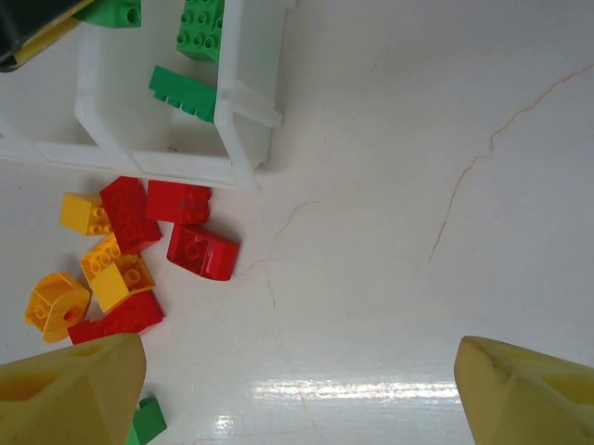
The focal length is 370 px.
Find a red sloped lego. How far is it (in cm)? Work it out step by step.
Location: (202, 253)
Edges: (171, 238), (235, 266)
Apparent size = √((235 − 171)² + (266 − 238)²) = 70 px
Actual size ≈ 5.8 cm
Depth = focal length × actual size ÷ apparent size = 370 × 5.8 ÷ 70 = 30.7 cm
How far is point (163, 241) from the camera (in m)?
0.33
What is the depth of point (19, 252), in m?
0.42
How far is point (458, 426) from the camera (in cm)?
23.8
